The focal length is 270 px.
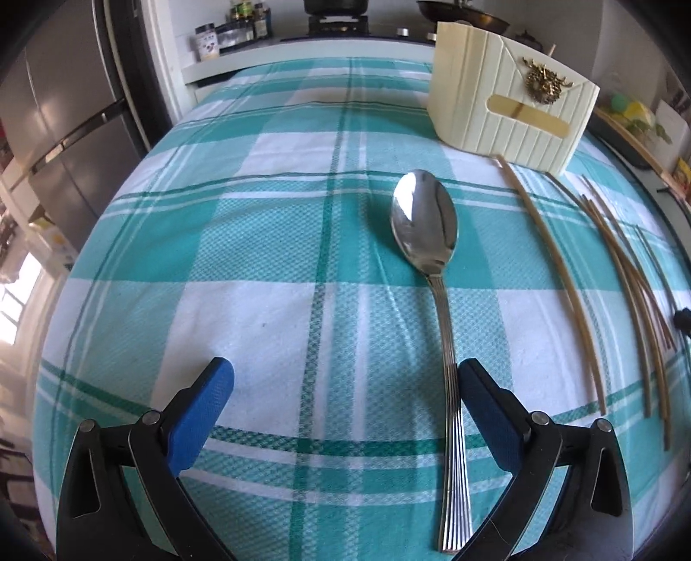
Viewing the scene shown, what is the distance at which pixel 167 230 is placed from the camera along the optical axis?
0.525ft

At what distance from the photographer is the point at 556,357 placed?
10.8cm

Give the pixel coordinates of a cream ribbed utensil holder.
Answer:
(510, 104)

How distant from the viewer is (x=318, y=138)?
0.22 metres

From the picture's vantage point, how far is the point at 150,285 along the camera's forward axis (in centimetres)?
13.5

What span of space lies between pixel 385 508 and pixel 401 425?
38 mm

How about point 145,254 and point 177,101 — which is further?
point 177,101

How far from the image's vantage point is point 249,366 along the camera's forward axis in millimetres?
112

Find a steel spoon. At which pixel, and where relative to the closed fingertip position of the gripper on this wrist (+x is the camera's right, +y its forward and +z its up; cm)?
(426,225), offset (4.6, 1.1, 6.9)

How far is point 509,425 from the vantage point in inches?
2.44

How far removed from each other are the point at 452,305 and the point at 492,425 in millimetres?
68

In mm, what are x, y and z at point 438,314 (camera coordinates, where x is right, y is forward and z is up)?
(46, 125, -14)

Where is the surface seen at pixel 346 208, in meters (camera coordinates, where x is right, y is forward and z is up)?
(0.002, 0.165, 0.049)

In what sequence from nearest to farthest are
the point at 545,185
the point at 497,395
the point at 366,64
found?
the point at 497,395
the point at 545,185
the point at 366,64

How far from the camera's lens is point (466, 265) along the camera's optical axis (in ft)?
0.46

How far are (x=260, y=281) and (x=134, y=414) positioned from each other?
103 mm

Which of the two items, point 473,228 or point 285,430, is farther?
point 473,228

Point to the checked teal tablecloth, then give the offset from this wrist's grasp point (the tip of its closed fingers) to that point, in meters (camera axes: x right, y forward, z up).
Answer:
(259, 242), offset (-0.049, 0.021, 0.061)

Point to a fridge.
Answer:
[56, 130]

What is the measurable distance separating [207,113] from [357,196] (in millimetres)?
310

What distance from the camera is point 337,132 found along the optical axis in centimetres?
22.5
